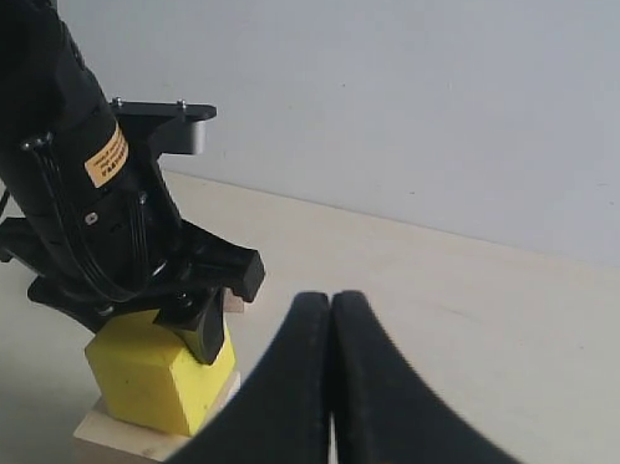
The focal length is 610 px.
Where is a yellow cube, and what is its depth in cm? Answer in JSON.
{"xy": [152, 382], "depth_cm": 36.3}
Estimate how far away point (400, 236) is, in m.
0.735
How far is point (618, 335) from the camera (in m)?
0.602
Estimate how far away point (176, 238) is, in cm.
34.2
